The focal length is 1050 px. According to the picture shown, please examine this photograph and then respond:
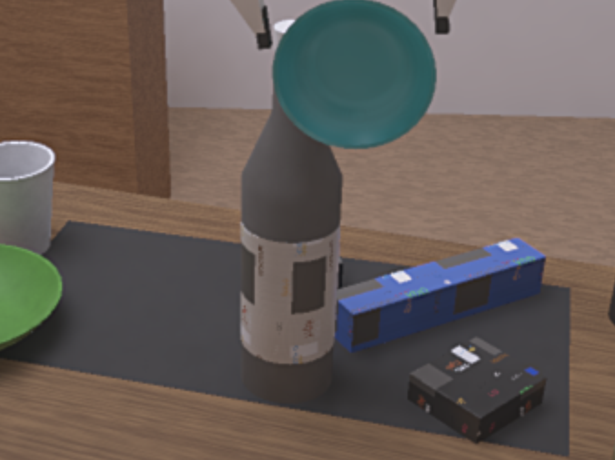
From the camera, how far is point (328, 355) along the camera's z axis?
84.8 cm

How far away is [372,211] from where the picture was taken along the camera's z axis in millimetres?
2955

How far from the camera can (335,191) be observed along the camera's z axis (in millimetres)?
773

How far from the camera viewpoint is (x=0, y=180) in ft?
3.176

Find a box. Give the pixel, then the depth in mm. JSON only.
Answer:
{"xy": [475, 390], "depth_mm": 829}

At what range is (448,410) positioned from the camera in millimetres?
824

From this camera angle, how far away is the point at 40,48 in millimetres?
2601
